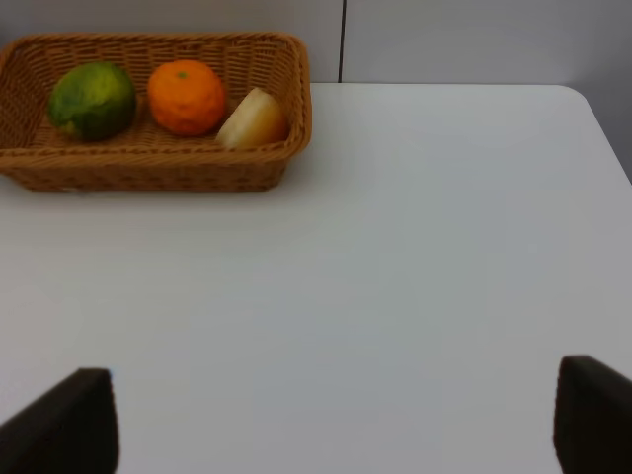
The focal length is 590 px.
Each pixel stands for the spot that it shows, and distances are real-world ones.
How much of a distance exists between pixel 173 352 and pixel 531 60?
49.2 cm

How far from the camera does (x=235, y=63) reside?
24.39 inches

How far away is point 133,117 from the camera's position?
1.885 ft

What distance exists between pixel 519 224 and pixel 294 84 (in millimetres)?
242

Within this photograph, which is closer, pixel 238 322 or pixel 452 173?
pixel 238 322

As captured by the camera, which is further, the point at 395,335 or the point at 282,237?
the point at 282,237

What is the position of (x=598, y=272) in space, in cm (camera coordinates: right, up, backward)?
(23.2, -2.5, -49.1)

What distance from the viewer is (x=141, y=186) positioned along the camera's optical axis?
531mm

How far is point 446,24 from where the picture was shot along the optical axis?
24.47 inches

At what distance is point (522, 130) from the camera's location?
24.51 inches

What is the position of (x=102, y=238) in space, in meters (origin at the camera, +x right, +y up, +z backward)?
(-0.180, 0.003, -0.508)

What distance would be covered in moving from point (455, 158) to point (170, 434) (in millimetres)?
371

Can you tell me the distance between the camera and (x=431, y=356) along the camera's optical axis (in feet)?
1.42

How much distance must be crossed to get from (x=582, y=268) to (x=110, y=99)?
1.412ft

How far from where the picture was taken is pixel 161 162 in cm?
47.6

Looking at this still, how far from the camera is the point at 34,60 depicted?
59.6 centimetres

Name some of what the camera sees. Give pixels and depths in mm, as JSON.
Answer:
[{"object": "white worktop", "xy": [395, 277], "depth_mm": 483}]

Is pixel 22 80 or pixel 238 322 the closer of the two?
pixel 238 322
